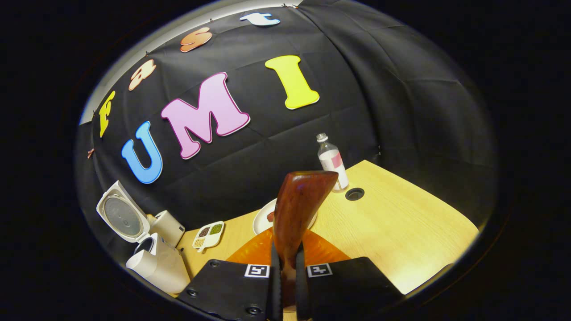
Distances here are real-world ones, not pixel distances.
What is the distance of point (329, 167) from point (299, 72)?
50.8cm

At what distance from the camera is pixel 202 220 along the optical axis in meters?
0.608

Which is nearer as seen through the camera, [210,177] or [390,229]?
[390,229]

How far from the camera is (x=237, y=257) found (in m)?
0.076

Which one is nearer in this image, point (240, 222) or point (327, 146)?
point (327, 146)

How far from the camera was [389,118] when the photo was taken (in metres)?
0.555

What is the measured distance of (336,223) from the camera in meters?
0.310

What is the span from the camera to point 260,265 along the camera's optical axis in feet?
0.211

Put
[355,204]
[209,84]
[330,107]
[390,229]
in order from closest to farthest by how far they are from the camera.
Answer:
[390,229], [355,204], [209,84], [330,107]

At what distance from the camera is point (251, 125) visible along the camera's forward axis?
55.0 centimetres

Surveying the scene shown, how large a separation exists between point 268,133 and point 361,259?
1.860ft

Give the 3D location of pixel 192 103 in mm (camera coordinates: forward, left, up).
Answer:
(461, 400, 296)

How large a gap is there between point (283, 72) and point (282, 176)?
53.8 cm

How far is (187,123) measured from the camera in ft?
1.579

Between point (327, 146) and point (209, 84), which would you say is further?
point (209, 84)

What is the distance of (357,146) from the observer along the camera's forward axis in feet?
2.231

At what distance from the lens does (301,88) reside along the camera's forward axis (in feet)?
1.803

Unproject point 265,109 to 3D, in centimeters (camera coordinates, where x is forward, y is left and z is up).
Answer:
(54.5, 8.5, 25.4)

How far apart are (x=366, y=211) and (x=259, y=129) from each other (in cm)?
49.8

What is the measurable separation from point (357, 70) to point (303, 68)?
31.1 centimetres

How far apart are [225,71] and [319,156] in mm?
567

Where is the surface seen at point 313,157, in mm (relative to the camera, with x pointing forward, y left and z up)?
(640, -122, 34)

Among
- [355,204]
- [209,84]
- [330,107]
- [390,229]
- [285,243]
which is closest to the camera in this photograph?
[285,243]
